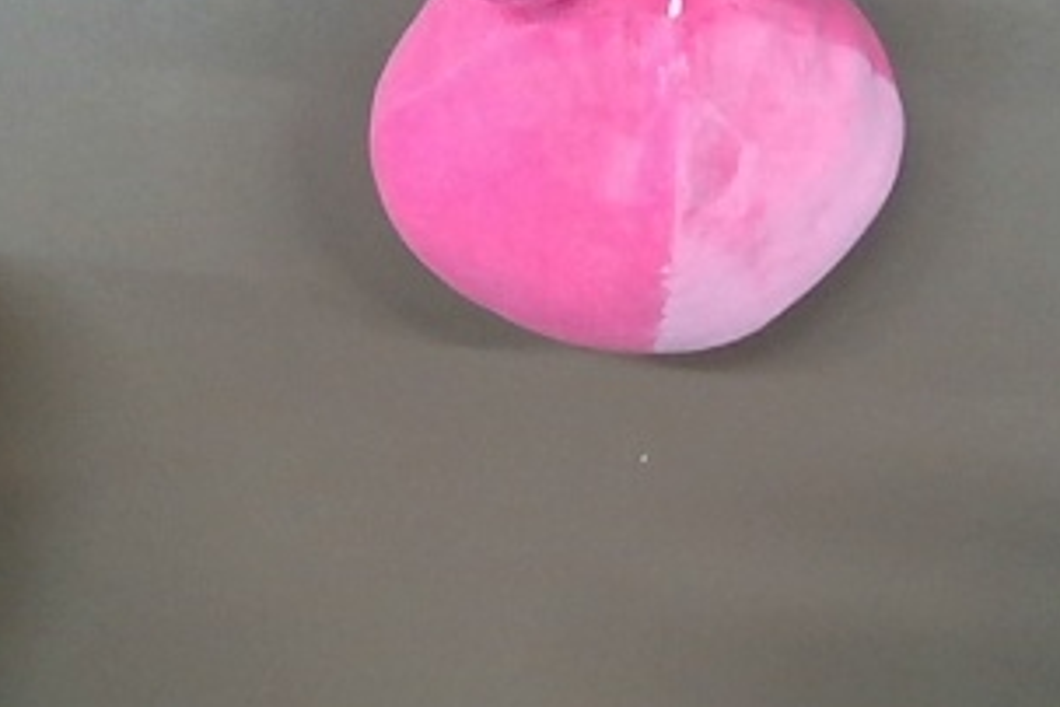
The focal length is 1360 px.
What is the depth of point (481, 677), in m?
0.588
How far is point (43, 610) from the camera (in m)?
0.588
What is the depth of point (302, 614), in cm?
58.6
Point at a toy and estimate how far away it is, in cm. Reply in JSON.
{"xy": [638, 124], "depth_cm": 41.9}
